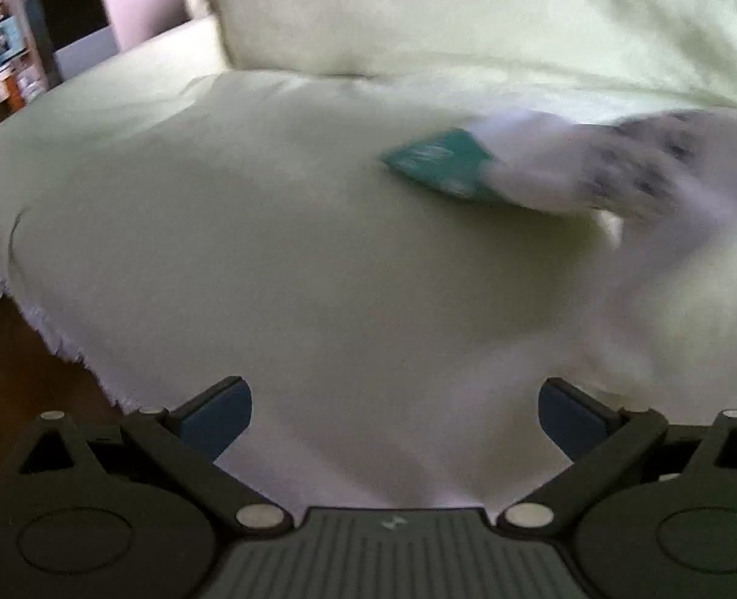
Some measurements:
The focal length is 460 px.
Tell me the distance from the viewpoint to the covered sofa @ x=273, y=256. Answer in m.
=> 0.371
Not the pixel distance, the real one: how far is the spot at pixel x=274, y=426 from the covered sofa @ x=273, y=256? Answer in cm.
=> 15.6
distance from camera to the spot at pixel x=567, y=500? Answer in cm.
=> 6.4
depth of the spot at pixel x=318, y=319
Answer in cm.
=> 30.9
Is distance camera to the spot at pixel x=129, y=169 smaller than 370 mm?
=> no
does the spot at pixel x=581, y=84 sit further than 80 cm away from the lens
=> no
